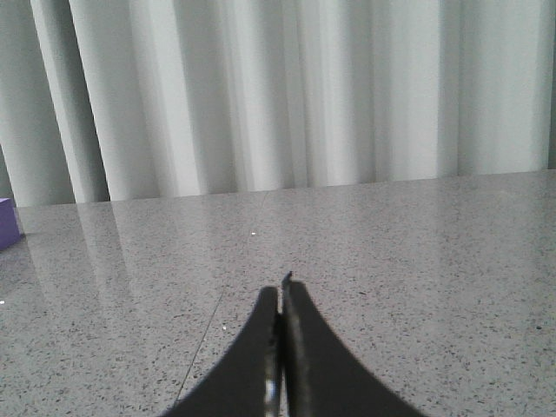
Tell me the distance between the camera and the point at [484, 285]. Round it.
36 centimetres
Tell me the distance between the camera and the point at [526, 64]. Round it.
64 centimetres
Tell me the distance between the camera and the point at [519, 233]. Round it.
45 centimetres
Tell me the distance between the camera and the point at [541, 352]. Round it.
27 centimetres
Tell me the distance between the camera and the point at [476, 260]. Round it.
40 centimetres
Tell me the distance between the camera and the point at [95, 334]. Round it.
34 centimetres
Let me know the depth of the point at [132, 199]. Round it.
75 centimetres
